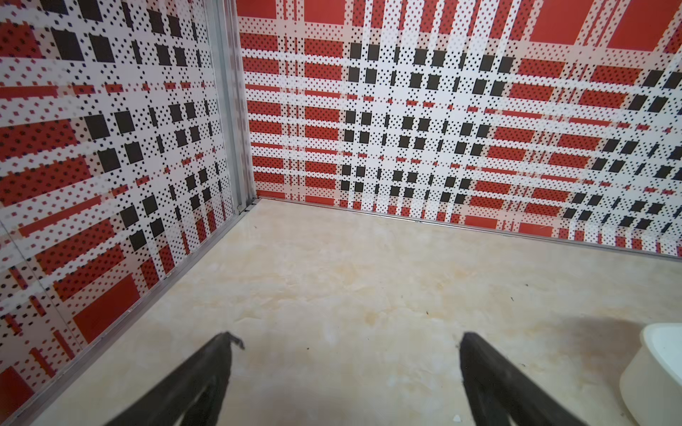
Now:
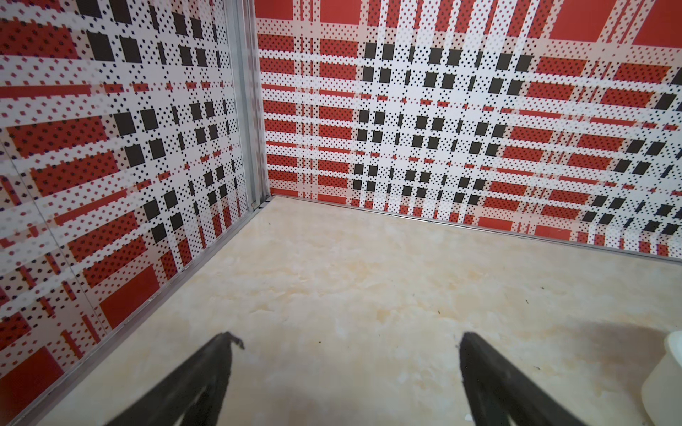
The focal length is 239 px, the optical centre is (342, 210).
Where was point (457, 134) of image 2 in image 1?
[443, 135]
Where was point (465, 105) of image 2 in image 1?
[450, 106]
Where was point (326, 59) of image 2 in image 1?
[311, 59]
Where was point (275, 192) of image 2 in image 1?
[261, 195]
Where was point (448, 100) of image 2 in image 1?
[433, 100]
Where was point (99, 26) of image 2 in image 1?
[66, 23]
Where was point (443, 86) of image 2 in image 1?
[429, 87]
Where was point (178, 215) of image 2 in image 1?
[158, 221]
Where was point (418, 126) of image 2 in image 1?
[404, 126]
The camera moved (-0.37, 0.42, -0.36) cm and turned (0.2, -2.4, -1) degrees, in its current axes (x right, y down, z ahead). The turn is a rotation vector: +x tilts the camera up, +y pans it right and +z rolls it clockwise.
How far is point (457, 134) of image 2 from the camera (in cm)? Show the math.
Same point in image 1: (443, 135)
Lens distortion: small
With the camera's turn undone = (443, 135) rotated by (-0.2, 2.4, 1) degrees = (456, 136)
Parallax in y = 136 − 134 = 2 px, too small to triangulate
Depth ≈ 45.9 cm
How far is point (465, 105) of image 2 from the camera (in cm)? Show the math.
Same point in image 1: (450, 106)
Lens distortion: small
With the camera's turn undone = (450, 106) rotated by (-0.2, 2.4, 1) degrees = (464, 107)
Parallax in y = 107 − 105 = 2 px, too small to triangulate
Depth ≈ 43.8 cm
